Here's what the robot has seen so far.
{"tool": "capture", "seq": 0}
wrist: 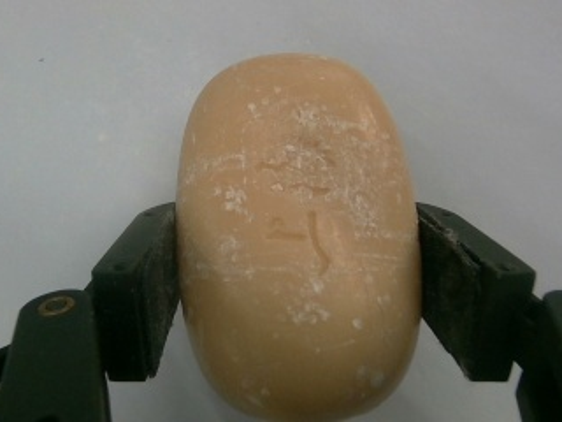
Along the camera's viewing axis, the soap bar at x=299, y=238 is 7.3 cm out.
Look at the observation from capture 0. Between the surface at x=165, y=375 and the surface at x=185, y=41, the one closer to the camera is the surface at x=165, y=375.
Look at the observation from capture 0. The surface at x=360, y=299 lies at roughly 7.3 cm from the camera.
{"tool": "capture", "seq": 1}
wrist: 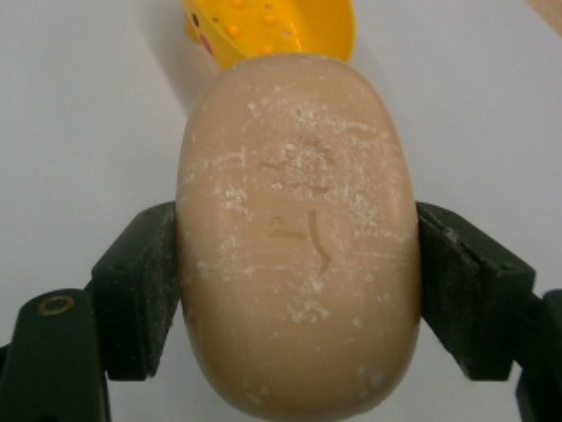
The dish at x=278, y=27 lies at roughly 20.1 cm from the camera.
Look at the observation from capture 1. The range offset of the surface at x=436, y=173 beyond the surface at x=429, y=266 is 12.4 cm.
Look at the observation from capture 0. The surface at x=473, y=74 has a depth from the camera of 15.0 cm.
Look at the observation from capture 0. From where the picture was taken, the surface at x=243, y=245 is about 7.4 cm away.
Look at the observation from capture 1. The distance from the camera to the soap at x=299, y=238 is 7.4 cm.
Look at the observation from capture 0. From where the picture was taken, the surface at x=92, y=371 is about 5.1 cm away.
